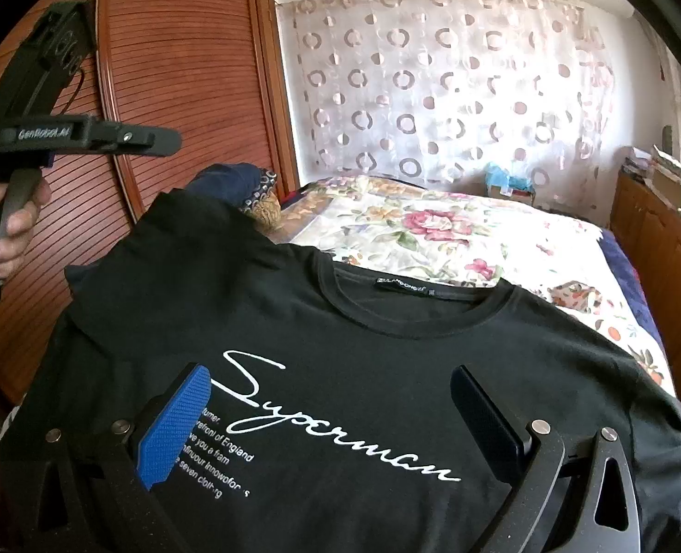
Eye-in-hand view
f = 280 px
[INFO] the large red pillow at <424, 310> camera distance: Large red pillow not found
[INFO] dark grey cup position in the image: Not in this picture
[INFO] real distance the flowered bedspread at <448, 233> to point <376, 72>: 133.6 cm
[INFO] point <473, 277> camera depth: 69.2 cm
